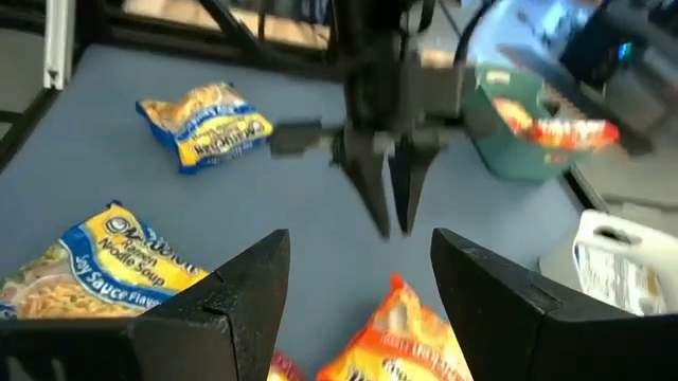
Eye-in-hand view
[request] Give the depth of the surface at column 314, row 49 relative to the camera. Say it as you would aloud.
[reply] twenty-three inches
[request] Please estimate how far the surface at column 192, row 140 lies from the surface at column 621, row 60. Say it as you would aloud.
[reply] one hundred fifty-one inches
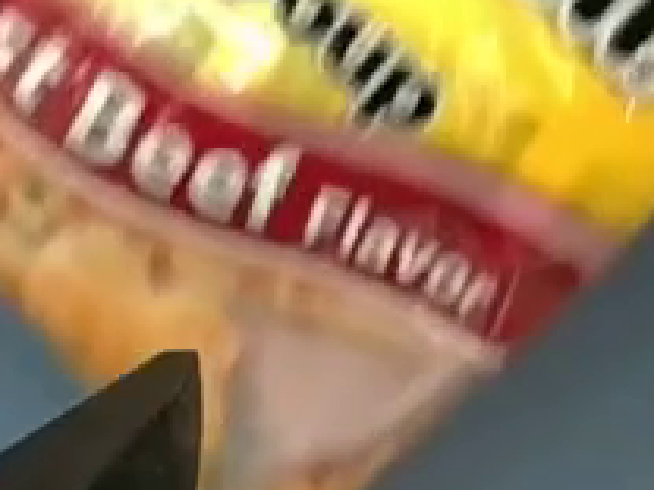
[request] Give the depth of the surface at column 73, row 469 relative to the camera. Say it as you would aloud.
[reply] three inches
[request] Please estimate how far the surface at column 83, row 54 lies from the surface at column 514, row 372. Say it as you would aloud.
[reply] three inches
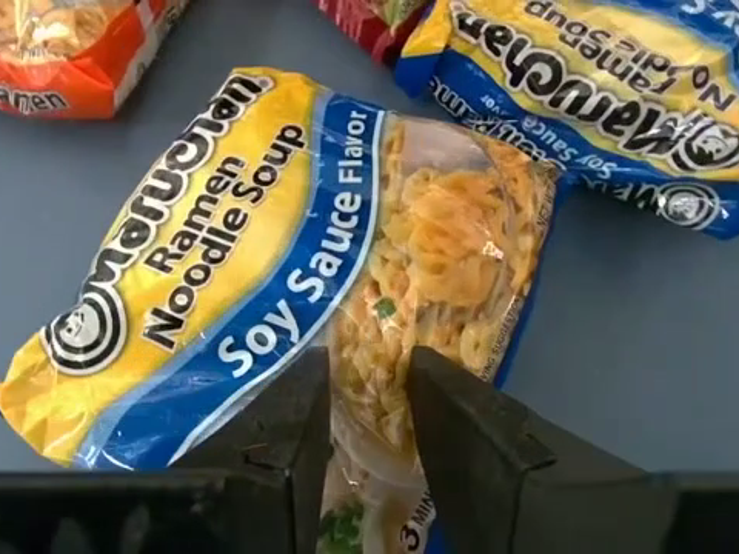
[request] Give the depth of the surface at column 99, row 405 relative to the camera. Say it as you would aloud.
[reply] four inches
[request] Please estimate how far the surface at column 99, row 405 lies from the surface at column 454, row 397. Say it as you would aloud.
[reply] three inches
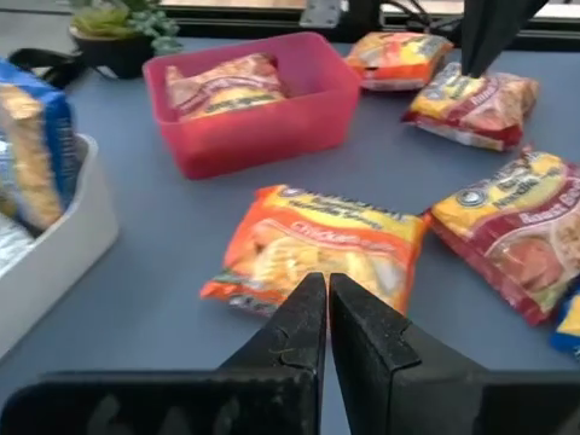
[request] Give the depth of the surface at column 58, row 28 relative to the camera. Say it as you would aloud.
[reply] one hundred five inches
[request] Please estimate how far the surface at column 349, row 336 lies from the surface at column 58, row 28. Say it as you would aloud.
[reply] one hundred thirty-one inches
